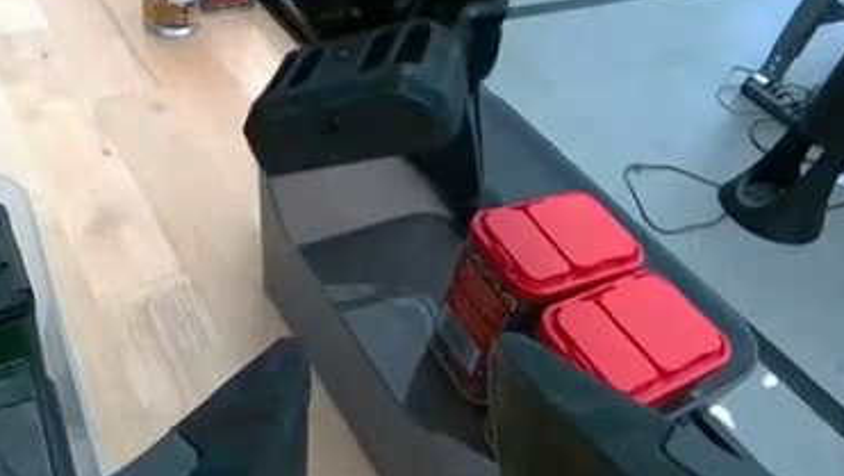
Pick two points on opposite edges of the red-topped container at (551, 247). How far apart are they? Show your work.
True size ~ 9.8 cm
Edges: (433, 347), (599, 205)
Size in the image = sqrt((599 - 433)**2 + (347 - 205)**2) = 218 px
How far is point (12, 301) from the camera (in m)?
0.241
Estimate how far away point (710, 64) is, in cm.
255.4
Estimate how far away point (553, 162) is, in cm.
35.1
